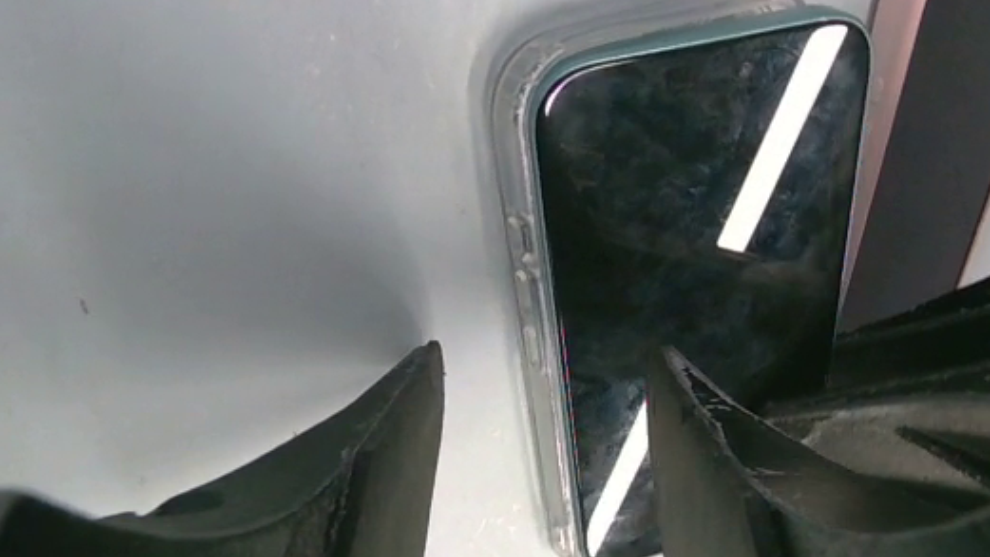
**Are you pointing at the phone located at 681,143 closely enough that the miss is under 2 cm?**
No

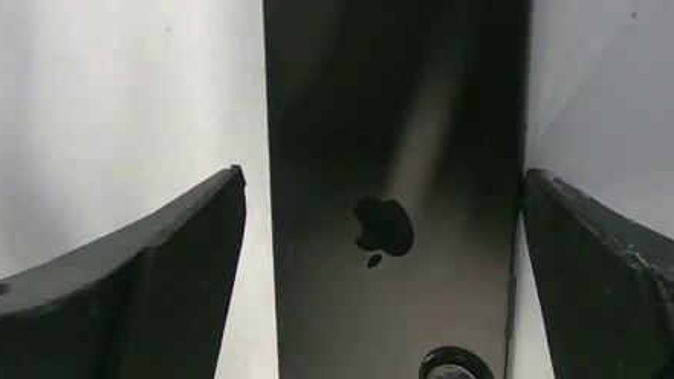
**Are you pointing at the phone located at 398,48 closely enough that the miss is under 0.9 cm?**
No

